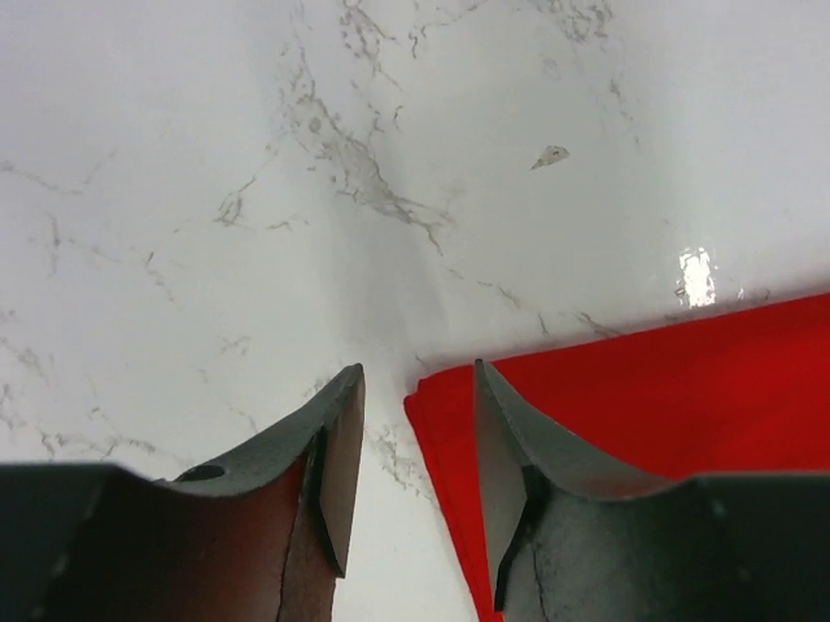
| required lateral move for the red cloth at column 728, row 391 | right |
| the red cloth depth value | 17.2 cm |
